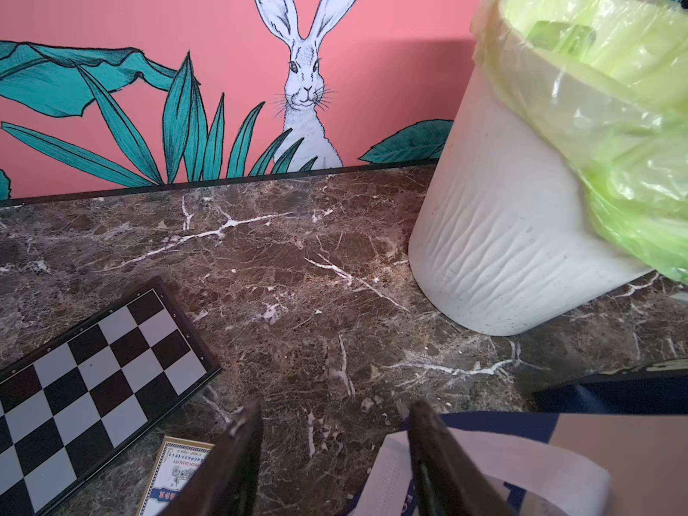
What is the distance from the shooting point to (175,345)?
0.322m

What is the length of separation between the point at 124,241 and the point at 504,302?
0.518 m

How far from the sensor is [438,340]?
40.2cm

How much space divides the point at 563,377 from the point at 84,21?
2.364 feet

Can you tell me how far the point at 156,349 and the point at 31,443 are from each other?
119 mm

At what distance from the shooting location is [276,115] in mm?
476

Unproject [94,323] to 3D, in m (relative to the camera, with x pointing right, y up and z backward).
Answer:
(-0.287, -0.070, -0.321)

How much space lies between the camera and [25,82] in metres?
0.339

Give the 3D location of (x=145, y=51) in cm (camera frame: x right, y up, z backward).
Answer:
(-25.6, 25.0, -35.5)

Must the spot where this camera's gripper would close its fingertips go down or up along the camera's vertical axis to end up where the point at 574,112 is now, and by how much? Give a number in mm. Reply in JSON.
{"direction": "up", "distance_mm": 133}

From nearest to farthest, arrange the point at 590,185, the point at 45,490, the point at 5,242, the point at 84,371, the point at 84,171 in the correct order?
the point at 590,185
the point at 45,490
the point at 84,371
the point at 5,242
the point at 84,171

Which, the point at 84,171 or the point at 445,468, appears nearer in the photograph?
the point at 445,468

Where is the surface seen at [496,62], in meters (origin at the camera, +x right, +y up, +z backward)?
(0.117, 0.140, -0.224)

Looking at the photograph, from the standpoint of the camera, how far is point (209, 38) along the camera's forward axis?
0.368 meters

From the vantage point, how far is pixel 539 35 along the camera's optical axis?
33.1 centimetres

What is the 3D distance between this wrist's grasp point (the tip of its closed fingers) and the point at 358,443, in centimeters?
26.9

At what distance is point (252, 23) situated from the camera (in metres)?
0.371

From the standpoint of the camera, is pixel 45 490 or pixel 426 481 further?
pixel 45 490

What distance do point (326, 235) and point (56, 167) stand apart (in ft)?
1.424

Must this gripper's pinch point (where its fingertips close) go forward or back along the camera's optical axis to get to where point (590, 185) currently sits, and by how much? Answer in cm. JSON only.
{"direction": "forward", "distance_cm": 10.6}

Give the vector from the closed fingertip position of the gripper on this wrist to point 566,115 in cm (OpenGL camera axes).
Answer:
(14.5, 13.3, -9.2)

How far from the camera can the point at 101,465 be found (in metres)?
0.262

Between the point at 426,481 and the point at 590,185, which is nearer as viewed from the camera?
the point at 426,481

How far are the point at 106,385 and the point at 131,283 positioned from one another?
135 millimetres

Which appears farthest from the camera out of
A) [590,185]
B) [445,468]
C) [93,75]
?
[93,75]

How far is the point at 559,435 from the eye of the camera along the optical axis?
0.165 m

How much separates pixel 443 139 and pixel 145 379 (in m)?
0.643
